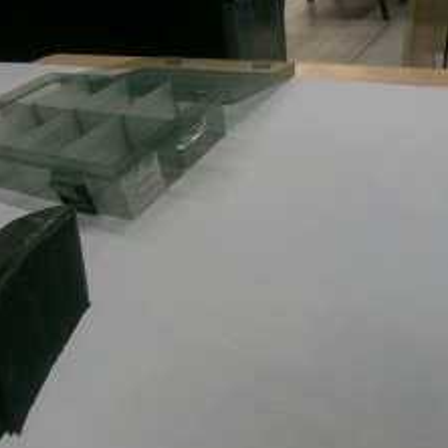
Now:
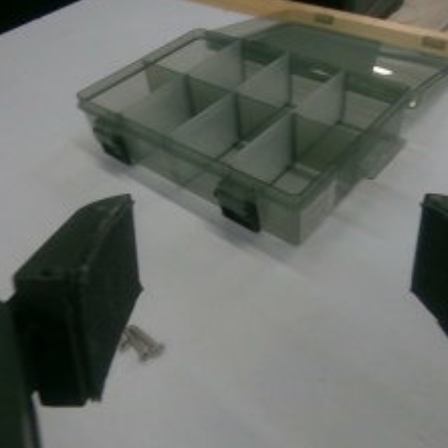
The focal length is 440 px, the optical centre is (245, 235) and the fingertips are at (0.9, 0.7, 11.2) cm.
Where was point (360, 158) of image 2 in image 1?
[175, 138]
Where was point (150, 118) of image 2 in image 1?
out of view
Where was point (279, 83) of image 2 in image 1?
[120, 103]
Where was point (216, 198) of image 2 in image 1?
[54, 191]
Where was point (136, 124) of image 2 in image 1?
out of view
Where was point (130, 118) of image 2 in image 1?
out of view
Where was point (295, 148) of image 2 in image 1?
[131, 144]
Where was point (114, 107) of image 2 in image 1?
out of view
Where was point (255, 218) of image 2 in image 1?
[89, 202]
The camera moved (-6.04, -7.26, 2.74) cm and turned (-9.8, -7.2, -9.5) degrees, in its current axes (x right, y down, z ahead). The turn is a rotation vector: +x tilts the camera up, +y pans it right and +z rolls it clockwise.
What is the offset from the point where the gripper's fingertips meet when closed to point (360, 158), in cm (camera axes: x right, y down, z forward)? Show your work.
In image 1: (175, 138)
Lens distortion: small
With the camera's turn undone = (175, 138) rotated by (9.8, 7.2, 9.5) degrees = (253, 51)
Parallax in x = 253 - 360 = -107 px
Pixels from centre = 253 - 245 = 8 px
Depth = (focal length * move right - pixels from centre * move ahead) / parallax = (440 * (-6.04) - 8 * 2.74) / (-107) = (-2657.6 - 21.92) / (-107) = -2679.52 / (-107) = 25.0 cm
Right of the camera = (x - centre x) * depth / focal length = (360 - 245) * 25.0 / 440 = 6.5 cm
Down from the camera = (y - centre y) * depth / focal length = (158 - 235) * 25.0 / 440 = -4.4 cm
From the fingertips = (right, down, depth) - fingertips = (6.5, -4.4, 25.0) - (0.9, 0.7, 11.2) = (5.6, -5.1, 13.8) cm
Is that point where the fingertips would close? no
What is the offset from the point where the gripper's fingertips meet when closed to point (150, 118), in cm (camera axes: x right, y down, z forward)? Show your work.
In image 1: out of view, so can't triangulate
Depth: about 31.4 cm
Right of the camera = (x - centre x) * depth / focal length = (150 - 245) * 31.4 / 440 = -6.8 cm
Down from the camera = (y - centre y) * depth / focal length = (118 - 235) * 31.4 / 440 = -8.3 cm
From the fingertips = (right, down, depth) - fingertips = (-6.8, -8.3, 31.4) - (0.9, 0.7, 11.2) = (-7.7, -9.0, 20.2) cm
Is that point where the fingertips would close? no
